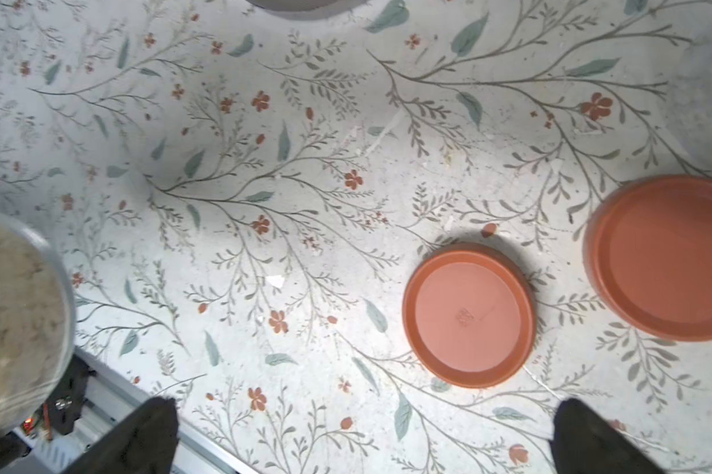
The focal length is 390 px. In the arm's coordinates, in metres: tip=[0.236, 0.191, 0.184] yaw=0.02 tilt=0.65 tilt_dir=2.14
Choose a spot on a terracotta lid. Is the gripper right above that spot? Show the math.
Terracotta lid: pixel (680, 244)
Going straight down, the gripper lands at: (461, 308)
Error right in the picture ~ 0.114 m
Error up in the picture ~ 0.040 m
Picture right, in the arm's axes = (cos(yaw), sin(yaw)) = (cos(0.02), sin(0.02)) = (1.000, 0.020)
Picture up, in the arm's axes = (-sin(yaw), cos(yaw)) = (-0.020, 1.000)
Move = error right * picture right + error up * picture up = 0.114 * (1.000, 0.020) + 0.040 * (-0.020, 1.000) = (0.113, 0.042) m
Goal = tip + move = (0.236, 0.191) + (0.113, 0.042) = (0.349, 0.233) m
Distance to move = sqrt(0.113**2 + 0.042**2) = 0.121 m
Lined up (within 0.02 m)? 0.121 >= 0.02, so no
